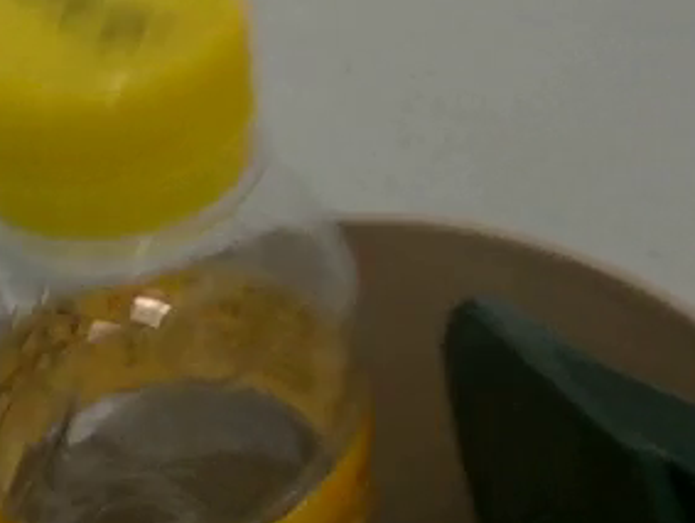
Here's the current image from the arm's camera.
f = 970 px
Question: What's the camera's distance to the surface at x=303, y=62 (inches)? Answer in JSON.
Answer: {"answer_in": 16.9}

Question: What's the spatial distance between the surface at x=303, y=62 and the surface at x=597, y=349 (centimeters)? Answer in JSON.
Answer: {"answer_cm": 23.1}

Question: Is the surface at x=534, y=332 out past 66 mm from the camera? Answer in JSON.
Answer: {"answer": true}

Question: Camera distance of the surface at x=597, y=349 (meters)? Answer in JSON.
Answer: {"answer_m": 0.241}

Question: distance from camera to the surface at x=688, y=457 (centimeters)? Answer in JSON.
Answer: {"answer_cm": 9.0}

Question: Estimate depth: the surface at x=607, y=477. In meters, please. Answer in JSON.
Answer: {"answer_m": 0.098}

